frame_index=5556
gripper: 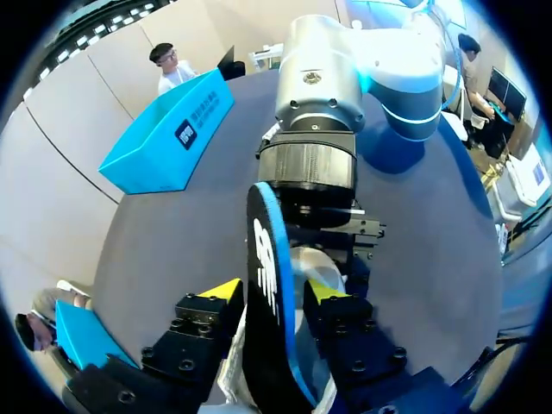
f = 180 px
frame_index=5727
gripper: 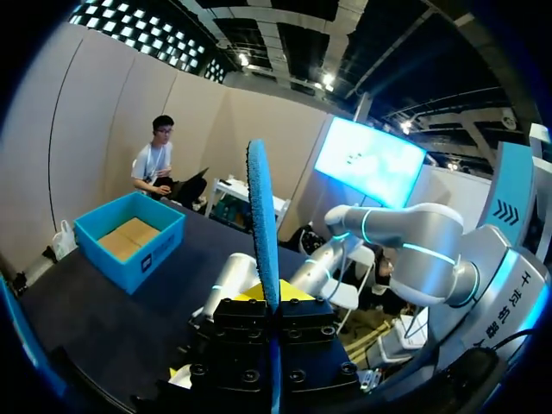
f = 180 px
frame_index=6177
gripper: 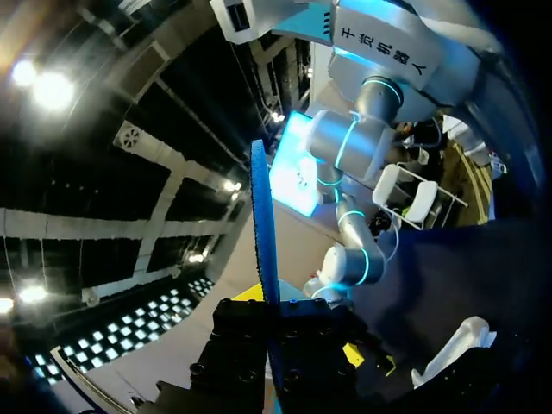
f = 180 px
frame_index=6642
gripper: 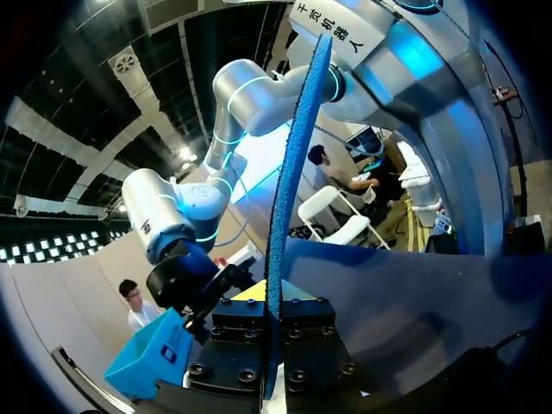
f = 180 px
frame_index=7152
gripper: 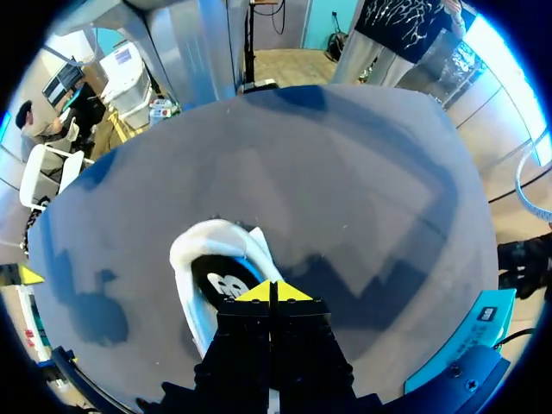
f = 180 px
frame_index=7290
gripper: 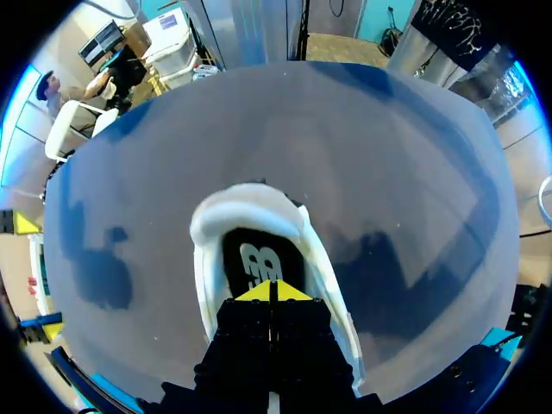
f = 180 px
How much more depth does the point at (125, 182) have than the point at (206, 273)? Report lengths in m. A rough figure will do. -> 0.11 m
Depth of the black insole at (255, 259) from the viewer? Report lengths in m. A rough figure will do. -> 0.12 m
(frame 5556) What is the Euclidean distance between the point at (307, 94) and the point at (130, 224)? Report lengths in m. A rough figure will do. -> 0.49 m
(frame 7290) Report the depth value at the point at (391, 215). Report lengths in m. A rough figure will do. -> 0.18 m
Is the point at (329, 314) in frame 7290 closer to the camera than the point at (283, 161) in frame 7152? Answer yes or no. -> yes
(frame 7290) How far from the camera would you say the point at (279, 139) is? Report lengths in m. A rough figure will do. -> 0.20 m
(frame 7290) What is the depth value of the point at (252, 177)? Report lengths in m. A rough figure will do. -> 0.20 m
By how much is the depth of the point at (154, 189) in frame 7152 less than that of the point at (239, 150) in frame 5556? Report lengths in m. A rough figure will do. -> 0.14 m
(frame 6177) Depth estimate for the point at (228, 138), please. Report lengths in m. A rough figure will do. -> 5.30 m
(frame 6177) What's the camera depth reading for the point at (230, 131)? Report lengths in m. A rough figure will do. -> 5.23 m
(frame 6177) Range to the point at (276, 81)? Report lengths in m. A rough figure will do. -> 5.30 m
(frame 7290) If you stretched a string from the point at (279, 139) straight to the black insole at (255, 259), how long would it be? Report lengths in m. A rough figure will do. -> 0.14 m
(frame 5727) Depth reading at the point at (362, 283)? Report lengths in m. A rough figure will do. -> 1.47 m
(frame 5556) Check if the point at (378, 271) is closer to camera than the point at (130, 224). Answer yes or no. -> yes
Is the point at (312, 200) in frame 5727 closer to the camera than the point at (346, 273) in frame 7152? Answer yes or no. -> no
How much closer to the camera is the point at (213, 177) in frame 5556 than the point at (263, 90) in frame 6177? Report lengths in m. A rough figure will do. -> 4.80 m
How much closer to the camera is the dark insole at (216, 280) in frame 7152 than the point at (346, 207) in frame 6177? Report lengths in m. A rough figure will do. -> 0.40 m
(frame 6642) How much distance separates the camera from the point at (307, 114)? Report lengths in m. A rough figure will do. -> 0.07 m
